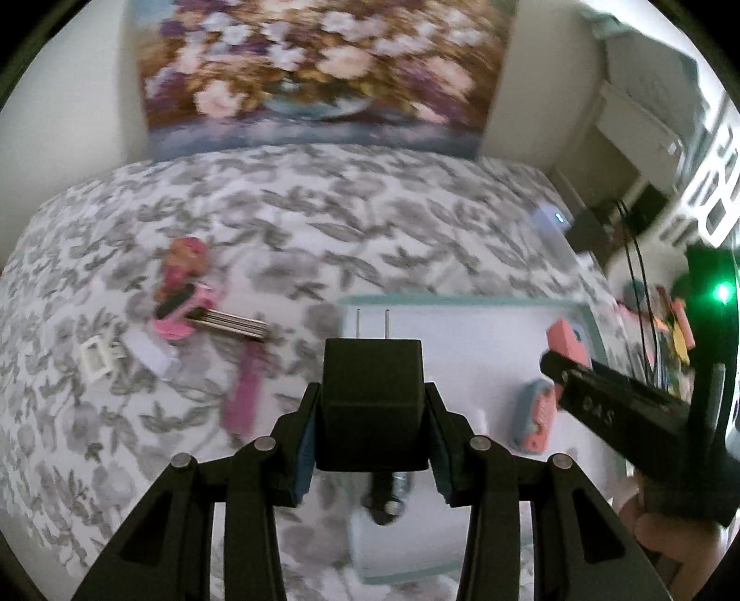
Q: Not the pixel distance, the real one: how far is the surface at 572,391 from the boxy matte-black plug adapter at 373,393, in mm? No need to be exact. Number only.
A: 103
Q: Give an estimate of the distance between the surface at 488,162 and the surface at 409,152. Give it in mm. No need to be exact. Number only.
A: 162
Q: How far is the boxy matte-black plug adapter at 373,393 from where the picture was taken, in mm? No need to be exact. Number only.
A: 102
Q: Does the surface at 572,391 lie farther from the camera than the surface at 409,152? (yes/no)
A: no
